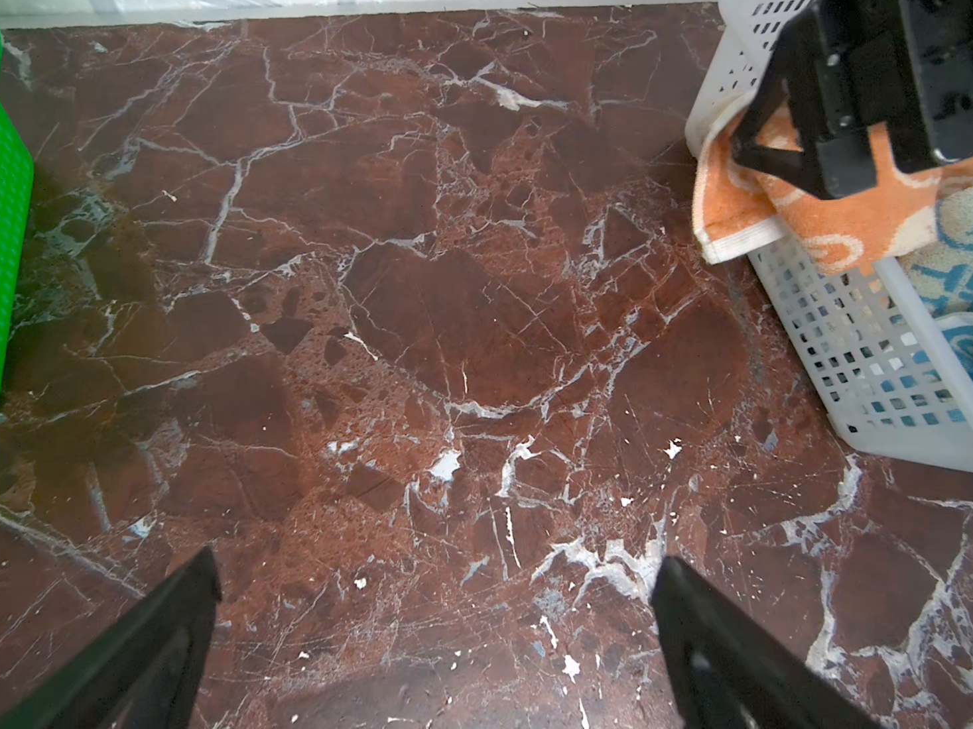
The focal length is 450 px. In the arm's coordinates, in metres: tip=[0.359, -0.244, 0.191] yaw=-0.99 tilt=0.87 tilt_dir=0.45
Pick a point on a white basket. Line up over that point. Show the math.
White basket: pixel (902, 399)
Where the gripper would land: (381, 550)
Offset right in the image ≈ 0.301 m
Offset up in the image ≈ 0.075 m
Image right, in the arm's axes = (cos(yaw), sin(yaw)) = (cos(-0.99), sin(-0.99)) = (0.549, -0.836)
Image up, in the arm's axes = (-sin(yaw), cos(yaw)) = (0.836, 0.549)
Move = offset right × image right + offset up × image up = 0.301 × (0.549, -0.836) + 0.075 × (0.836, 0.549) = (0.228, -0.210) m
Target = tip + move = (0.359, -0.244) + (0.228, -0.210) = (0.587, -0.454) m
Distance to move = √(0.228² + (-0.210)²) = 0.310 m
Lined up before the move (within 0.02 m)? 0.310 ≥ 0.02, so no
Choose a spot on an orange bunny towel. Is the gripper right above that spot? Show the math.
Orange bunny towel: pixel (747, 208)
Where the gripper would land: (381, 550)
Offset right in the image ≈ 0.216 m
Offset up in the image ≈ 0.183 m
Image right, in the arm's axes = (cos(yaw), sin(yaw)) = (cos(-0.99), sin(-0.99)) = (0.549, -0.836)
Image up, in the arm's axes = (-sin(yaw), cos(yaw)) = (0.836, 0.549)
Move = offset right × image right + offset up × image up = 0.216 × (0.549, -0.836) + 0.183 × (0.836, 0.549) = (0.272, -0.080) m
Target = tip + move = (0.359, -0.244) + (0.272, -0.080) = (0.631, -0.324) m
Distance to move = √(0.272² + (-0.080)²) = 0.284 m
Lined up (within 0.02 m)? 0.284 ≥ 0.02, so no
